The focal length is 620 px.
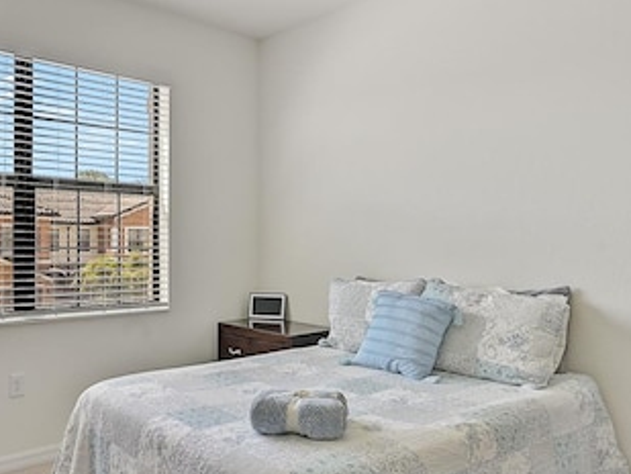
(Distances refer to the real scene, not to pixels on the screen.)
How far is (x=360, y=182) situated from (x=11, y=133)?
6.52 feet

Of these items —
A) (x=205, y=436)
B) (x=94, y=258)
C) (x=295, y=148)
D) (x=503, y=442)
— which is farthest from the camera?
(x=295, y=148)

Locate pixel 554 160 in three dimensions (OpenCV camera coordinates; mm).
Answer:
(1059, -350, 3024)

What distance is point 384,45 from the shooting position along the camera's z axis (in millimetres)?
3643

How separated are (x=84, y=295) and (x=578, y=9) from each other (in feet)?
9.24

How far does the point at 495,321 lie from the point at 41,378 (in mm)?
2261

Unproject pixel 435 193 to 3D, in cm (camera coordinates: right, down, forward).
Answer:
(61, -23, 342)

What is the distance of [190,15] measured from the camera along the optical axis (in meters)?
3.81

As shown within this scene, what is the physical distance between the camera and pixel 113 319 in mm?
3456

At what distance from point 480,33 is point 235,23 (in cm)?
157

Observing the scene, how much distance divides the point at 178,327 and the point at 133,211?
784mm

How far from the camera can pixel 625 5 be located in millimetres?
2824

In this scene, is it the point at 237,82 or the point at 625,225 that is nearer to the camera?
the point at 625,225

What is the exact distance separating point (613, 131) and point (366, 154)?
130 cm

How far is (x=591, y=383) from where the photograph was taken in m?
2.79

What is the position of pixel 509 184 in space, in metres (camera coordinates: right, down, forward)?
(0.90, -0.25, 3.16)

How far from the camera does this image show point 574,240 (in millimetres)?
2953

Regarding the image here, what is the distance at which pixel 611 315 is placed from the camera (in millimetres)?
2856

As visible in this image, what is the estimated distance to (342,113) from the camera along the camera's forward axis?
12.6 feet

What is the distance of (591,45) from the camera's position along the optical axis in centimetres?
292

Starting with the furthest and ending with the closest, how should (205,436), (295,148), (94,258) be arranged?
1. (295,148)
2. (94,258)
3. (205,436)

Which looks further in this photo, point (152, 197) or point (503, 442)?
point (152, 197)

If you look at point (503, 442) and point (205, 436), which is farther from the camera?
point (503, 442)
